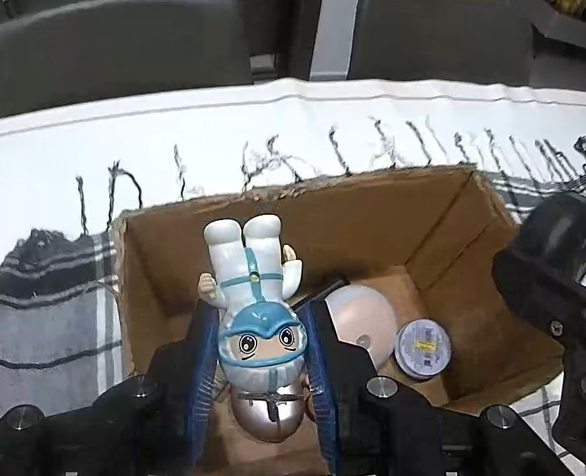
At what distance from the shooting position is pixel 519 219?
16.81 inches

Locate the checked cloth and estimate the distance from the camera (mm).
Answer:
(51, 329), 299 mm

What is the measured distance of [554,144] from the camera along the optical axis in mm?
512

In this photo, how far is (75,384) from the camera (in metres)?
0.282

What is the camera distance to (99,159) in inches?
15.64

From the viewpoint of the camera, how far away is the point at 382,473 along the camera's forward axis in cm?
6.5

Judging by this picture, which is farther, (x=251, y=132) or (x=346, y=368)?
(x=251, y=132)

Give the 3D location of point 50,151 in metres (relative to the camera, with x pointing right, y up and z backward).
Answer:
(-0.280, 0.098, -0.396)

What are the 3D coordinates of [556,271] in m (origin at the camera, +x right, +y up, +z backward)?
(0.085, -0.012, -0.108)

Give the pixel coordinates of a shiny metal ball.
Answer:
(269, 414)

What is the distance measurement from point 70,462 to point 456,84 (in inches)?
24.55

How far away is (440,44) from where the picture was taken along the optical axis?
53.9cm

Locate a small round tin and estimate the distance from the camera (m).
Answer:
(423, 346), 0.307 m

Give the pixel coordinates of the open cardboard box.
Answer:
(174, 284)

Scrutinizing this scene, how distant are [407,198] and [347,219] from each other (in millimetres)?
43

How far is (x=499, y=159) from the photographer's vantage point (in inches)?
18.57

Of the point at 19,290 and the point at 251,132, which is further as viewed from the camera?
the point at 251,132

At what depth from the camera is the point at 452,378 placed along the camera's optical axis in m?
0.313

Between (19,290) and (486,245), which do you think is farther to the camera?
(19,290)

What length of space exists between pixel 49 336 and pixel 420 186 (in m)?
0.321

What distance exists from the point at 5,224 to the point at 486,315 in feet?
1.495
